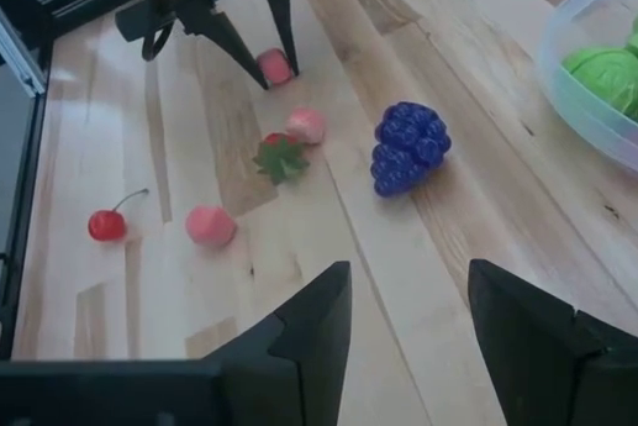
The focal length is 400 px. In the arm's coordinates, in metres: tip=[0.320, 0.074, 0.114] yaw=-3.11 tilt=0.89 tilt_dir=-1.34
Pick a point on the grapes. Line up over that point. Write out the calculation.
Grapes: at (407, 147)
Going straight down, the gripper lands at: (450, 353)
Error right in the picture ~ -0.012 m
Error up in the picture ~ 0.114 m
Picture right, in the arm's axes = (cos(yaw), sin(yaw)) = (cos(-3.11), sin(-3.11)) = (-1.000, -0.032)
Picture up, in the arm's axes = (-sin(yaw), cos(yaw)) = (0.032, -1.000)
Move = error right * picture right + error up * picture up = -0.012 * (-1.000, -0.032) + 0.114 * (0.032, -1.000) = (0.016, -0.114) m
Target = tip + move = (0.320, 0.074) + (0.016, -0.114) = (0.336, -0.040) m
Distance to move = sqrt(0.016**2 + (-0.114)**2) = 0.115 m
Already lined up (within 0.02 m)? 0.115 >= 0.02, so no
